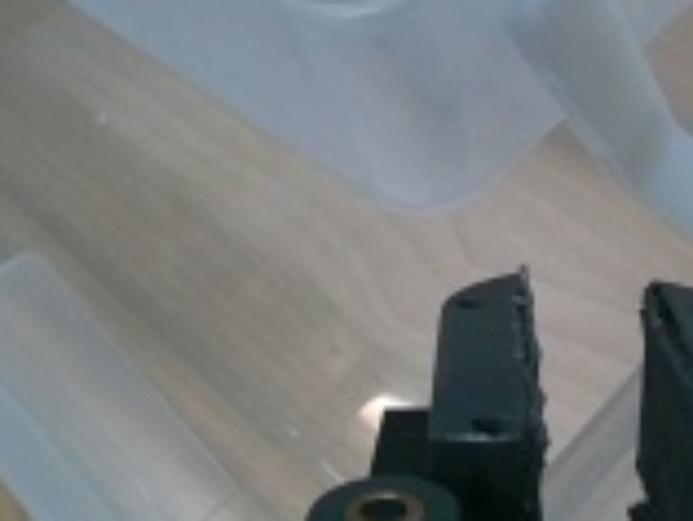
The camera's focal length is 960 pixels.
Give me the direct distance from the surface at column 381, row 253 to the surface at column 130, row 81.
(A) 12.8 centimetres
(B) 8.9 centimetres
A
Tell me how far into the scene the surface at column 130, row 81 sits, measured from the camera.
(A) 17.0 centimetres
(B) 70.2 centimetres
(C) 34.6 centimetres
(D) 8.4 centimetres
C
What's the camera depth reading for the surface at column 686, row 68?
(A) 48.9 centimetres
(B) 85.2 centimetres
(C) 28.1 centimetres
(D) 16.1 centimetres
C
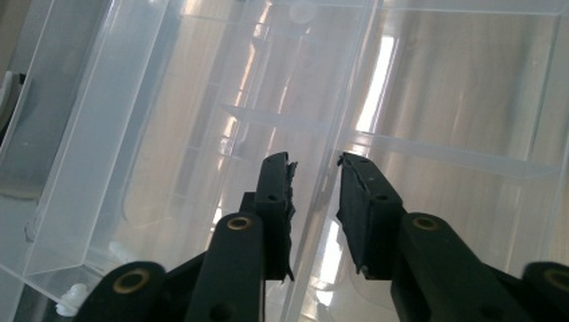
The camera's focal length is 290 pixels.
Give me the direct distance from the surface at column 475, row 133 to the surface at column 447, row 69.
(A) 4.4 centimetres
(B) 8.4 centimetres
A
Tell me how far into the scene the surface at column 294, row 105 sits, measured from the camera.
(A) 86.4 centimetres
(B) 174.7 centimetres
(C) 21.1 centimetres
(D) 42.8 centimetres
C
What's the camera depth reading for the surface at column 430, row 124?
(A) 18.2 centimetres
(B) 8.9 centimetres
A
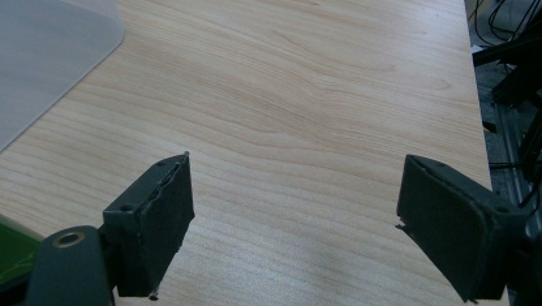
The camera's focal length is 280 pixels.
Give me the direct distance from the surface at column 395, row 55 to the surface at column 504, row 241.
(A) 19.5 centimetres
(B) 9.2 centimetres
A
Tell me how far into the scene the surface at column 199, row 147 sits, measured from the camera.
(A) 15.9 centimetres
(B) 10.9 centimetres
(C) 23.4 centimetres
A
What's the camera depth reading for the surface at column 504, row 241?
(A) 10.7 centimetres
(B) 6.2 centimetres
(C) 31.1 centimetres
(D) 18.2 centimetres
B
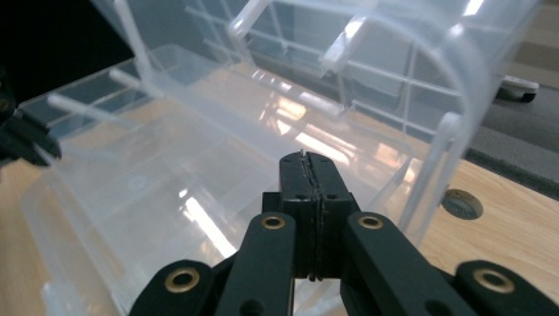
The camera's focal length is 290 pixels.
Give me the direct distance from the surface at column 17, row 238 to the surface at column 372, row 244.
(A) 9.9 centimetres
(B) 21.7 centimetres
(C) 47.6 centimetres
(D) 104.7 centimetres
C
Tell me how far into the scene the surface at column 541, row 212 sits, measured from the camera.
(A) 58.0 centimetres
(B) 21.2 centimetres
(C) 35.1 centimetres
C
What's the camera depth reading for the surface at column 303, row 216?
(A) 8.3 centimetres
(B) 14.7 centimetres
A
